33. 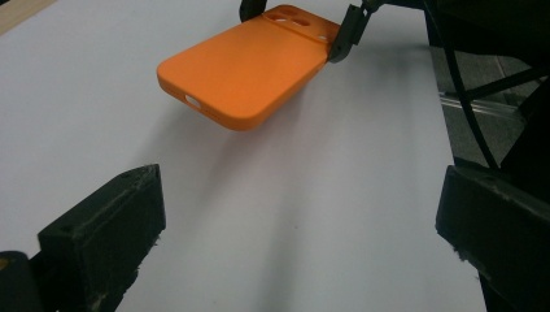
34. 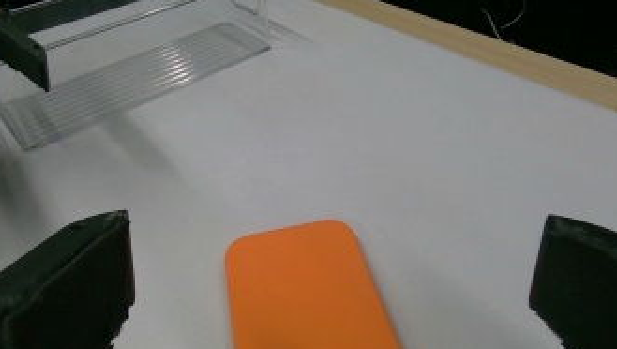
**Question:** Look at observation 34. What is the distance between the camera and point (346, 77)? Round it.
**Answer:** Close to 38 cm.

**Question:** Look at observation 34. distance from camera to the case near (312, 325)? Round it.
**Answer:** Somewhere near 19 cm.

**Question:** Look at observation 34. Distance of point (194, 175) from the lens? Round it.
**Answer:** I'd estimate 29 cm.

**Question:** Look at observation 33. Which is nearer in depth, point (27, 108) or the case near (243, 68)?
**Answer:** The case near (243, 68), I think.

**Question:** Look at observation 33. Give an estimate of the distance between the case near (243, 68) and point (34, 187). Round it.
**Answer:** My estimate is 18 cm.

